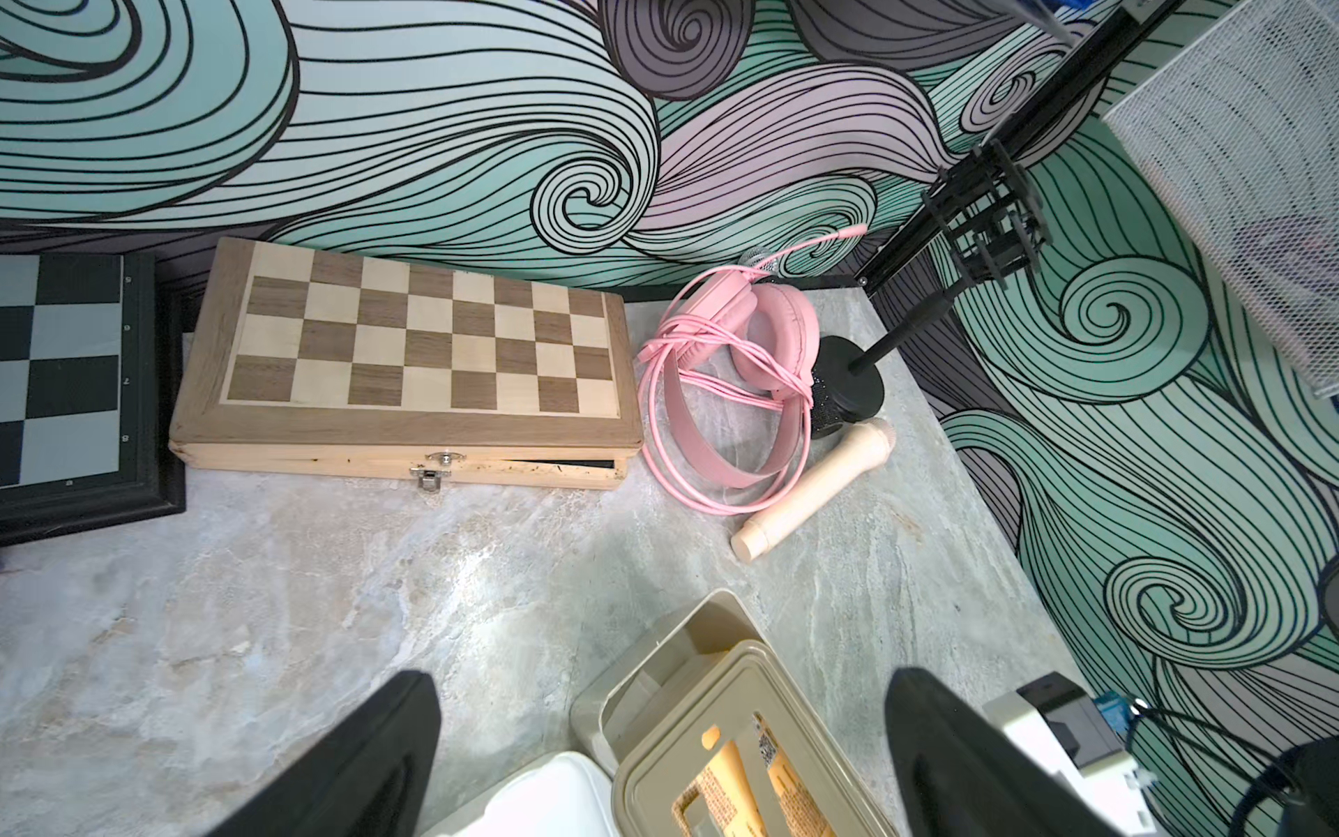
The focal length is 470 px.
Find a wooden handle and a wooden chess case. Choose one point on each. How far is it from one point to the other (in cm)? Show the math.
Wooden handle: at (862, 451), depth ≈ 47.8 cm
Wooden chess case: at (309, 333), depth ≈ 31.1 cm
Difference in the image plane ≈ 44.6 cm
Depth difference = 47.8 - 31.1 = 16.7 cm
Total distance = √(difference in the image plane² + depth difference²) = √(44.6² + 16.7²) = 47.6 cm
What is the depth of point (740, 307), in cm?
42.1
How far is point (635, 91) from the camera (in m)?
0.35
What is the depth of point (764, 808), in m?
0.27
